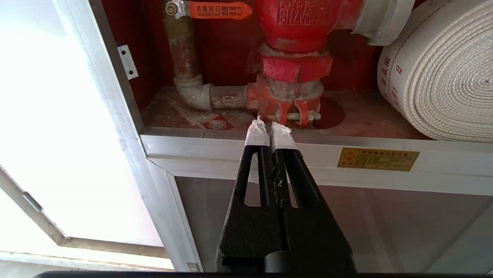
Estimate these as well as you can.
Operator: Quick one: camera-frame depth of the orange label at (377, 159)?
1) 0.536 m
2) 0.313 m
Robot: 2)
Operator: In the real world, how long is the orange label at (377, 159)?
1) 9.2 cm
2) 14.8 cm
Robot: 1)
